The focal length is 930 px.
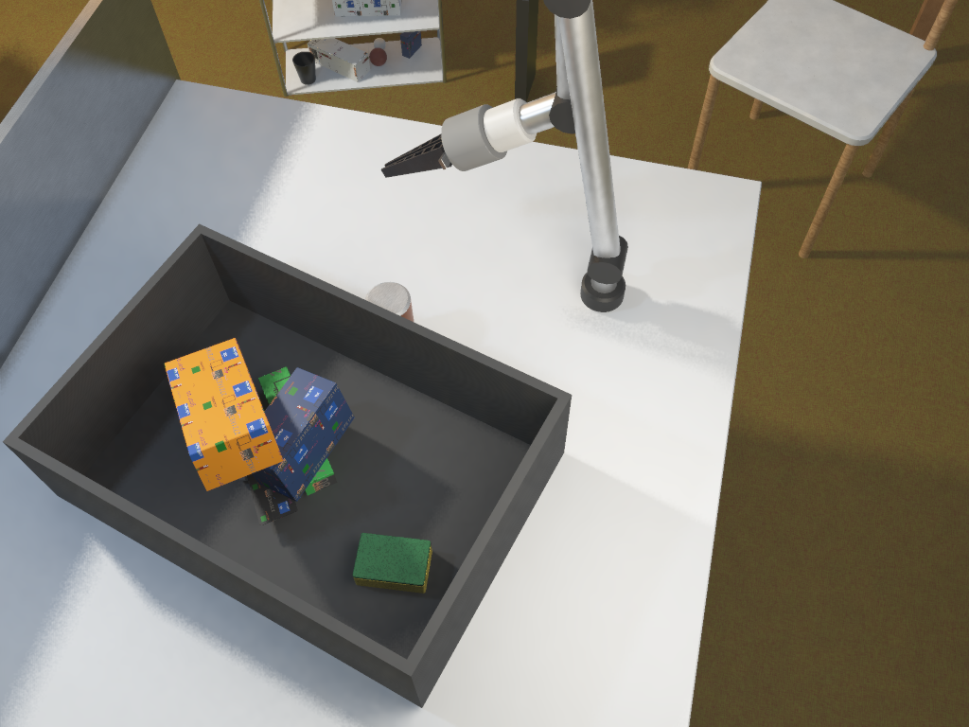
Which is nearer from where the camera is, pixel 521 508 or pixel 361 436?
pixel 521 508

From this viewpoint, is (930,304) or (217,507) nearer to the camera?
(217,507)

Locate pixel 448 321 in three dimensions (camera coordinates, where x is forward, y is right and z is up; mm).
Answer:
(1463, -57, 66)

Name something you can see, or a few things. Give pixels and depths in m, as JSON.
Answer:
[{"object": "sponge", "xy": [393, 562], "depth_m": 1.219}]

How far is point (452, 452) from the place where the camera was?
4.400ft

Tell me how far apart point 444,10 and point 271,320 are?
202.9 cm

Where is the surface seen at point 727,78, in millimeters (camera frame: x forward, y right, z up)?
(2309, 601, 706)

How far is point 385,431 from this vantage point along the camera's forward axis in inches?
53.58

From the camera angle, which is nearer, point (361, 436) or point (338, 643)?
point (338, 643)

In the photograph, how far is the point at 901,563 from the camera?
212.6cm

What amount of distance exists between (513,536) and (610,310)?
1.358ft

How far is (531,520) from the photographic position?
1.289m

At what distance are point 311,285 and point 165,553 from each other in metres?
0.406

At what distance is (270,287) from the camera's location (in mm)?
1369

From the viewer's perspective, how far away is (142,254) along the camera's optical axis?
1541 mm

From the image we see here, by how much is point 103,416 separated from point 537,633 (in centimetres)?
67.4

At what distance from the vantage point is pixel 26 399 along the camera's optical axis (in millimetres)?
1400

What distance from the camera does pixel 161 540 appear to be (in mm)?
1151
